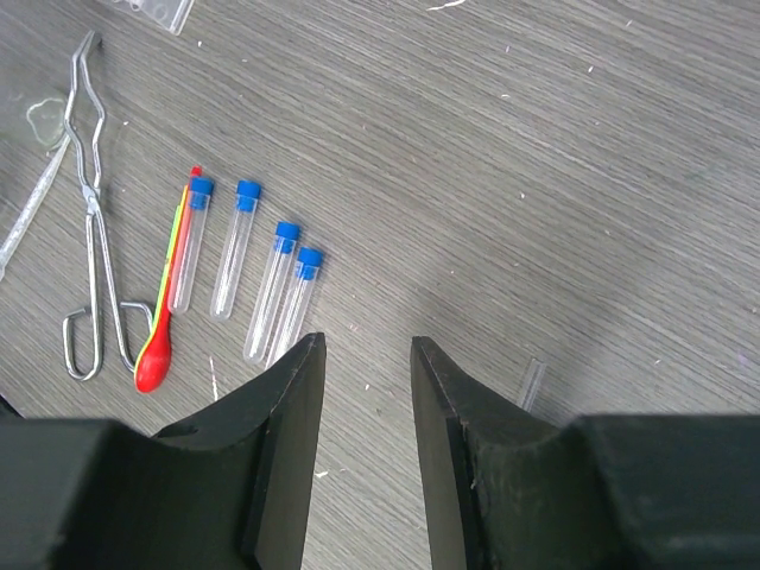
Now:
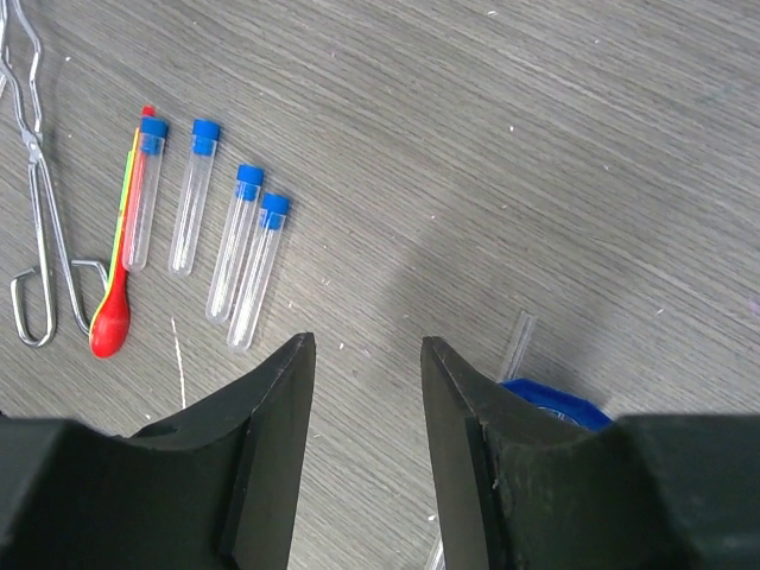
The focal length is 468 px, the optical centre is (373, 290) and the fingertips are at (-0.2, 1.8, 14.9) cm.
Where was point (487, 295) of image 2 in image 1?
[501, 343]
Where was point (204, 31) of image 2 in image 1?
[249, 103]
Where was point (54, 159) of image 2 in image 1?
[108, 211]
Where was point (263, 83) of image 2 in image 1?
[300, 150]
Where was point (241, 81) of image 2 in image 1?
[281, 147]
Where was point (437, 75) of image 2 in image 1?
[457, 147]
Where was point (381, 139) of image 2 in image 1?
[406, 202]
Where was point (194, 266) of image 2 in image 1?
[233, 311]
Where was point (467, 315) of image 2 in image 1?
[483, 361]
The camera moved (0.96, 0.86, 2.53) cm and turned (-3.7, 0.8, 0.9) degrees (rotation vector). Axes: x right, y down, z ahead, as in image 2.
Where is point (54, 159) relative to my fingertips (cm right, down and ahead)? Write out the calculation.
In image 1: (108, 211)
Lens distortion: small
Without the rotation = (108, 211) rotated by (3.7, -0.8, -0.9) degrees = (94, 183)
Disparity in x = 94 − 54 = 40 px
Pixels from centre = 94 − 373 = -279 px
Depth = (focal length × move right − pixels from centre × move ahead) ÷ disparity = (468 × 0.96 − (-279) × 2.53) ÷ 40 = (449.28 − (-705.87)) ÷ 40 = 1155.15 ÷ 40 = 28.9 cm
Right of the camera ≈ -20.0 cm
Down from the camera ≈ -8.2 cm
From the fingertips = (right, down, depth) − fingertips = (-20.0, -8.2, 28.9) − (-0.2, 1.8, 14.9) = (-19.8, -10.0, 14.0) cm
Between the fingers? no
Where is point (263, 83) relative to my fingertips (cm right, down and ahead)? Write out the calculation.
In image 1: (300, 150)
Lens distortion: small
Without the rotation = (300, 150) rotated by (3.7, -0.8, -0.9) degrees = (289, 117)
Disparity in y = 117 − 83 = 34 px
Pixels from centre = 117 − 290 = -173 px
Depth = (focal length × move down − pixels from centre × move ahead) ÷ disparity = (468 × 0.86 − (-173) × 2.53) ÷ 34 = (402.48 − (-437.69)) ÷ 34 = 840.17 ÷ 34 = 24.7 cm
Right of the camera = (x − centre x) × depth ÷ focal length = (263 − 373) × 24.7 ÷ 468 = -5.8 cm
Down from the camera = (y − centre y) × depth ÷ focal length = (83 − 290) × 24.7 ÷ 468 = -10.9 cm
From the fingertips = (right, down, depth) − fingertips = (-5.8, -10.9, 24.7) − (-0.2, 1.8, 14.9) = (-5.6, -12.7, 9.8) cm
Between the fingers? no
